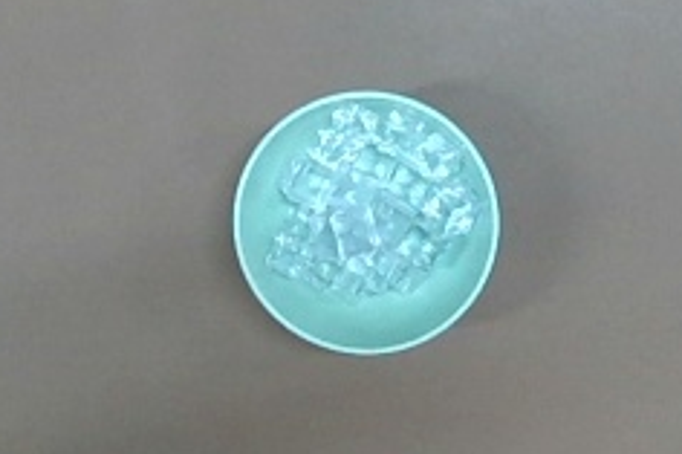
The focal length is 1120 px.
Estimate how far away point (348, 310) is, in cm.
59.0
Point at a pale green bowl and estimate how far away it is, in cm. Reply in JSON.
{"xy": [394, 322], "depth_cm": 58.5}
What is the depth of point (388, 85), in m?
0.606
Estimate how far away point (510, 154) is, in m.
0.611
